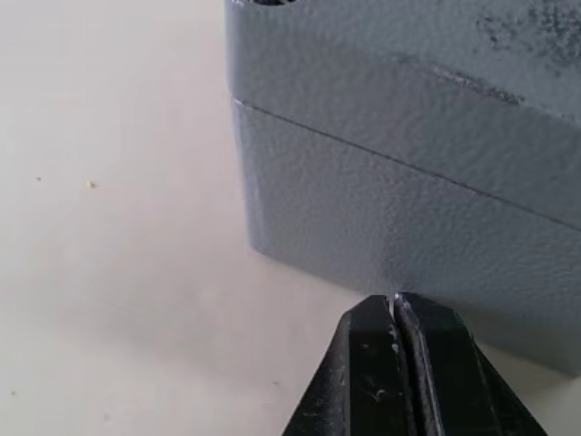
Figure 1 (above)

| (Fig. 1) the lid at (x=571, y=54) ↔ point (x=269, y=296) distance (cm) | 6.9 |
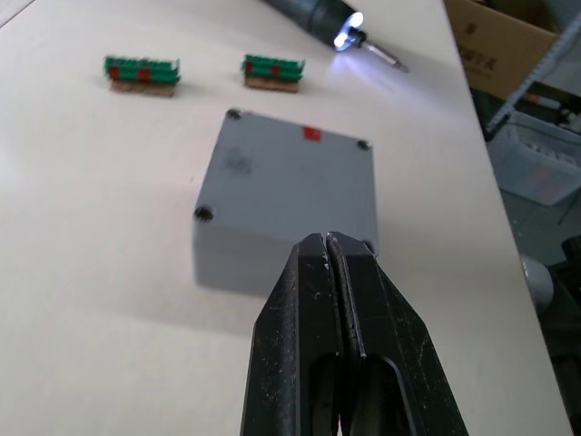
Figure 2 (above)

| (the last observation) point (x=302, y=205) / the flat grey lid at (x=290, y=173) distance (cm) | 1.8 |
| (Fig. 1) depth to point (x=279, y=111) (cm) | 6.8 |
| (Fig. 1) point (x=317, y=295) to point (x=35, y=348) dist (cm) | 5.2 |
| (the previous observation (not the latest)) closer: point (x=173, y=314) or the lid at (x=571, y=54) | lid at (x=571, y=54) |
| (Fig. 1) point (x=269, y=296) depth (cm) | 11.1 |
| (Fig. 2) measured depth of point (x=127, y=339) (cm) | 16.1 |
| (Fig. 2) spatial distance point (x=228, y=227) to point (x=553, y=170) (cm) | 147.2 |
